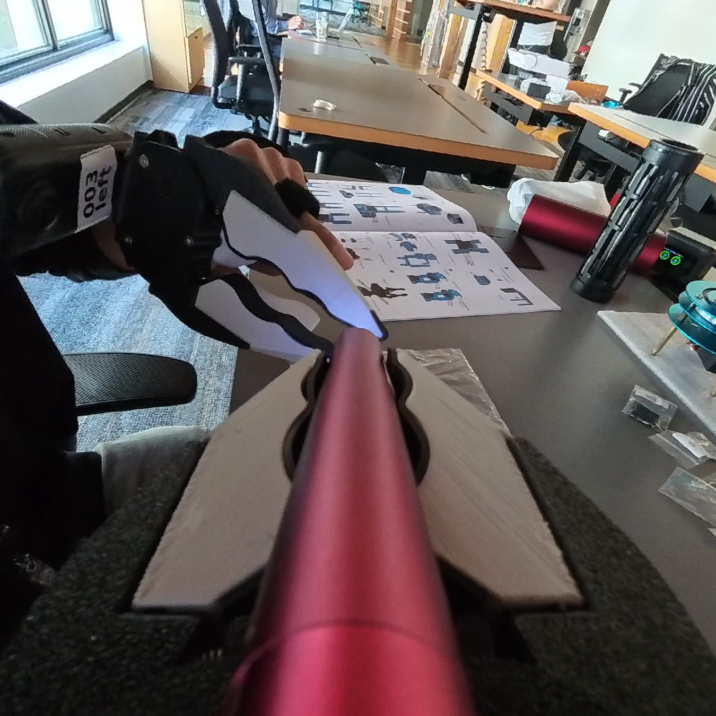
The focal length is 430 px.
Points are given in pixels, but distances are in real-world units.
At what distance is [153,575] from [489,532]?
0.180 ft

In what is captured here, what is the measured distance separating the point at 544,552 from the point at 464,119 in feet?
5.16

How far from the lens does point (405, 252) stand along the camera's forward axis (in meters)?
0.59

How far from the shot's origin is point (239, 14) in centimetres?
323.4

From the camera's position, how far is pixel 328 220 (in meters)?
0.62

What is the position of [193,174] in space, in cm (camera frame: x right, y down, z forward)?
(-8.0, -8.8, 22.1)

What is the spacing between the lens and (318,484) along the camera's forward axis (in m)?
0.07

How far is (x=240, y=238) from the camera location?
22.4 centimetres

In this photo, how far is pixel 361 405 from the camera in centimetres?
9.0

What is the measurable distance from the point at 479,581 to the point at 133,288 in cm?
195.4

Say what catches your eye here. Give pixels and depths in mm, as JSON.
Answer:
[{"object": "red screwdriver", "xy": [349, 577], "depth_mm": 49}]

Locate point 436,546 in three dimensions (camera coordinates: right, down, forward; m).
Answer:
(0.013, 0.031, 0.068)

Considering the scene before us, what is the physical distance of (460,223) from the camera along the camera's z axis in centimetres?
68.7

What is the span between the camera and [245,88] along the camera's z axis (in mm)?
2707

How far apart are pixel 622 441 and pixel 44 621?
0.42 m
